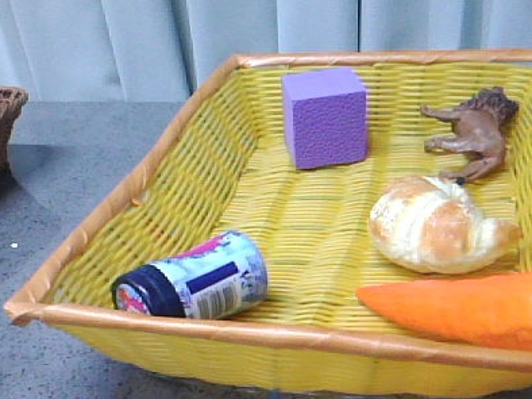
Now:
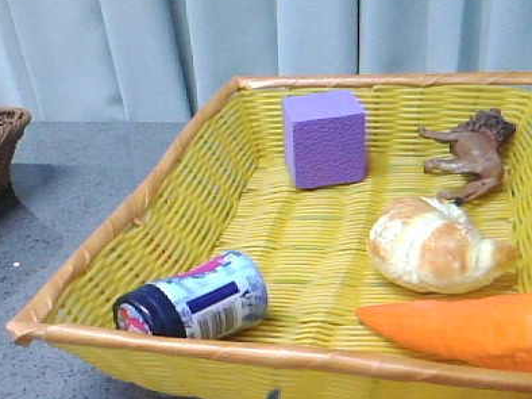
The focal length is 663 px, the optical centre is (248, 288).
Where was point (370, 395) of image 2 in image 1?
[371, 375]
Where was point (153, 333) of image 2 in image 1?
[152, 313]
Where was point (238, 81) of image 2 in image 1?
[237, 59]
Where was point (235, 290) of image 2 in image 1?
[235, 270]
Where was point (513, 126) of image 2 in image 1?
[516, 104]
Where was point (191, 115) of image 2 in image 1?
[189, 94]
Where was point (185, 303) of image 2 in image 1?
[184, 283]
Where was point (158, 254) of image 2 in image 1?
[157, 235]
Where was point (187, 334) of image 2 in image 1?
[186, 315]
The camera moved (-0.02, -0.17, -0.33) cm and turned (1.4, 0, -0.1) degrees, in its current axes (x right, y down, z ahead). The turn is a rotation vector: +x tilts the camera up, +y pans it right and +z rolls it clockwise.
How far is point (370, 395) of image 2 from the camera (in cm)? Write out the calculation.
Same point in image 1: (371, 375)
Lens distortion: small
Without the rotation = (371, 375) rotated by (-1.4, 0, 0.1) degrees = (371, 392)
Disparity in y = 392 − 395 = -3 px, too small to triangulate
Depth ≈ 31.5 cm
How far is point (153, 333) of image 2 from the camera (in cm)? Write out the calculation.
Same point in image 1: (152, 313)
Lens distortion: small
Without the rotation = (152, 313) rotated by (-1.4, 0, 0.1) degrees = (152, 329)
Disparity in y = 329 − 333 = -4 px, too small to triangulate
Depth ≈ 35.1 cm
